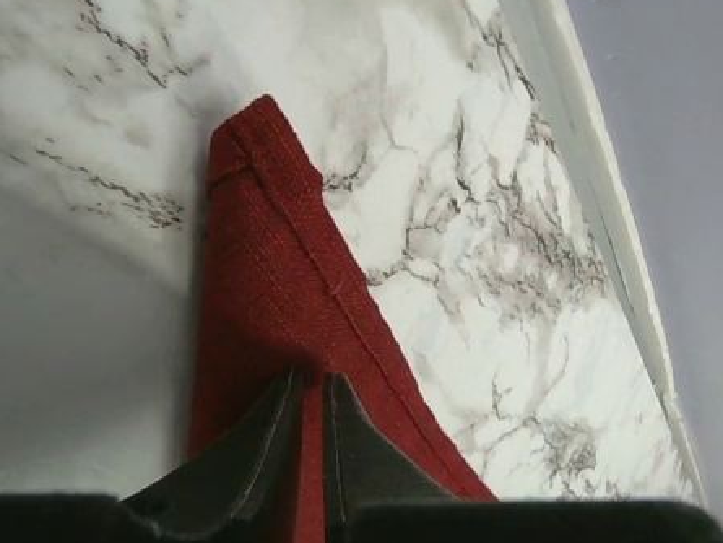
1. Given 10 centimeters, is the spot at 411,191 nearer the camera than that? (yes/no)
No.
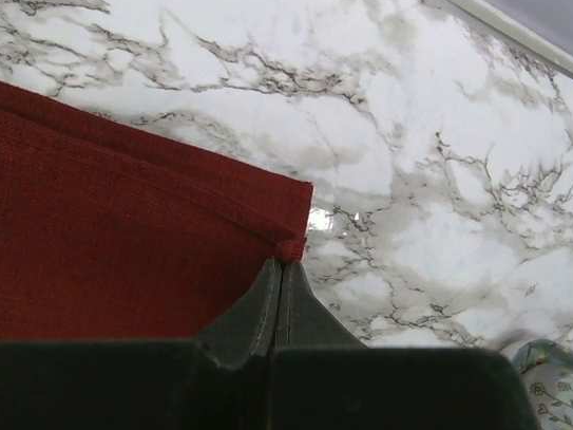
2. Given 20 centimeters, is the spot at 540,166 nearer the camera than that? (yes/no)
No.
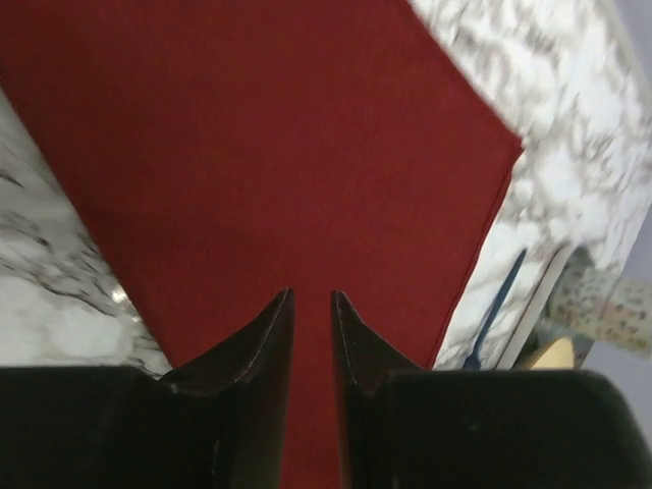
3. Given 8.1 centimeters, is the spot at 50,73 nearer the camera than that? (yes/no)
No.
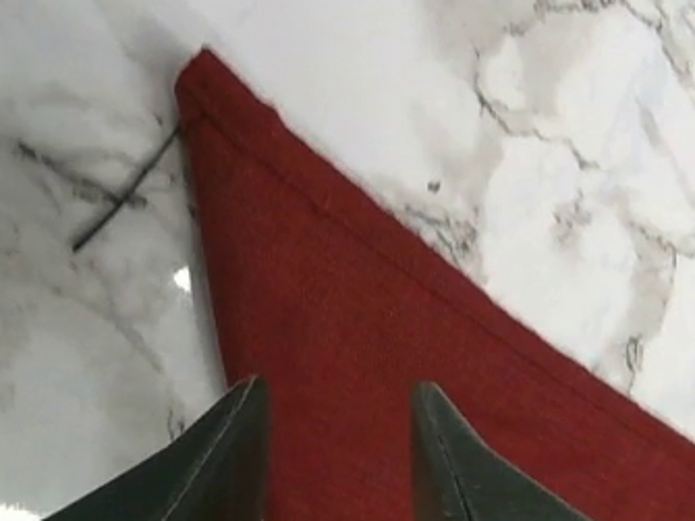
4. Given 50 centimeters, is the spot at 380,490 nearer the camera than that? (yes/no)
Yes.
